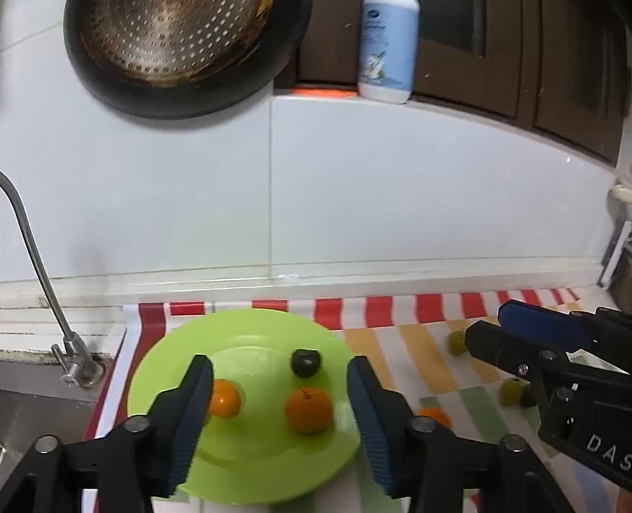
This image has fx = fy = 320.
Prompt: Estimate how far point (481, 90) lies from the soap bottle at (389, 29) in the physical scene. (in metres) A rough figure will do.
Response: Estimated: 0.19 m.

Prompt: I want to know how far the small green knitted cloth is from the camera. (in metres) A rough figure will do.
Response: I can't find the small green knitted cloth in this picture.

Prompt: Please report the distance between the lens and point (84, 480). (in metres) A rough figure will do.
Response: About 0.05 m.

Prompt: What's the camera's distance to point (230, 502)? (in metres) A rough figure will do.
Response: The camera is 0.17 m from point (230, 502).

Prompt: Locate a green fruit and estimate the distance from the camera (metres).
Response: (458, 343), 0.34 m

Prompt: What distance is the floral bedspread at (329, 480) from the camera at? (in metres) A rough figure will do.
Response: I can't see the floral bedspread here.

